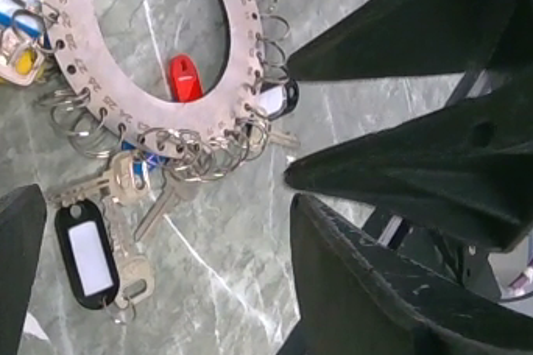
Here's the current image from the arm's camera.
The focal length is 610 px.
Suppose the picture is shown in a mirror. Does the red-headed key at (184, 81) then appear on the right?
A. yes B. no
A.
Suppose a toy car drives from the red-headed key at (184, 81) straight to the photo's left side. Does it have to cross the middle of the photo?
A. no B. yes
A.
